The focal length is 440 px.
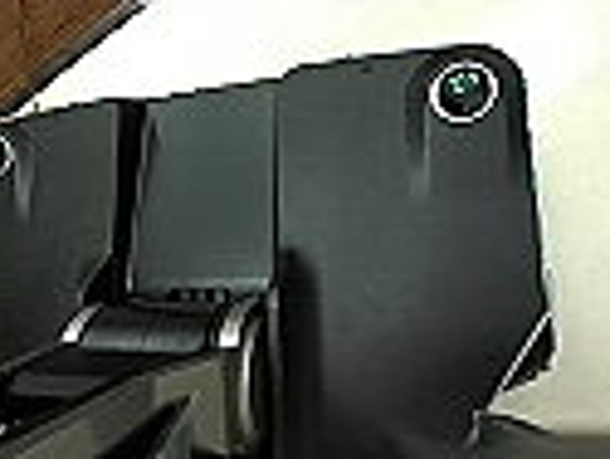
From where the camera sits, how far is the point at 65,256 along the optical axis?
48.6cm

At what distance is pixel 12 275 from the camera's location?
0.499m

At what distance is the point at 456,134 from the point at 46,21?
2.702ft

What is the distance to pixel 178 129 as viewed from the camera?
1.692ft

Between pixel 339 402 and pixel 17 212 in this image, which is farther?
pixel 17 212

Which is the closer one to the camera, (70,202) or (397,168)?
(397,168)

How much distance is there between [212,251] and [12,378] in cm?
23.2

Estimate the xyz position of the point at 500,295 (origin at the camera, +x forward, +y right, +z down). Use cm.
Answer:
(38.3, 16.2, 5.5)

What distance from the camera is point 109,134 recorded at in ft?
1.642

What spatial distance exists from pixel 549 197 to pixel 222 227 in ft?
1.377

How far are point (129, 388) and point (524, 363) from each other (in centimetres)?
33.1

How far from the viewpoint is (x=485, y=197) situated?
396mm

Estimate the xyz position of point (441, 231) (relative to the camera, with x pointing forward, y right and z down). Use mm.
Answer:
(399, 119, 2)

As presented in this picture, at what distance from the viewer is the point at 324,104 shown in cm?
43.8

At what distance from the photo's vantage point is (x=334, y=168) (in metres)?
0.426

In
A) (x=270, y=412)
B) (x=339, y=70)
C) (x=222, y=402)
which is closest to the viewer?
(x=222, y=402)

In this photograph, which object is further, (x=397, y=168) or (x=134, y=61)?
(x=134, y=61)

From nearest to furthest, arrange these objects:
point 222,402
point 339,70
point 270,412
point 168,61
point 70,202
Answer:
point 222,402
point 270,412
point 339,70
point 70,202
point 168,61

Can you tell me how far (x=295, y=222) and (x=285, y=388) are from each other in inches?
5.93

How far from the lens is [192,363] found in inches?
11.41

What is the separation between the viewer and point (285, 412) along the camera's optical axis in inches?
15.07

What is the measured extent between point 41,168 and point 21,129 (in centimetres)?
6.0

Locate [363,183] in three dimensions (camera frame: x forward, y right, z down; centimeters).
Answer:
(41.9, 5.4, -4.3)
